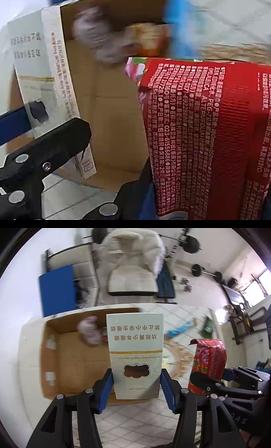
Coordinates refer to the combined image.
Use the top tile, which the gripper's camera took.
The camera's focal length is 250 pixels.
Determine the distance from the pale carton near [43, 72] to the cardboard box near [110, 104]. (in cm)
about 30.2 cm
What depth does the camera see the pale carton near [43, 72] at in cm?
about 16.0 cm
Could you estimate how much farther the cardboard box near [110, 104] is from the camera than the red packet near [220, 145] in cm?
about 38.1 cm
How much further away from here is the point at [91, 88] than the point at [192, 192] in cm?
about 39.9 cm
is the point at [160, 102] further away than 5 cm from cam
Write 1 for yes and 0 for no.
1
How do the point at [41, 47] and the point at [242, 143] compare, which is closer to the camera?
the point at [242, 143]
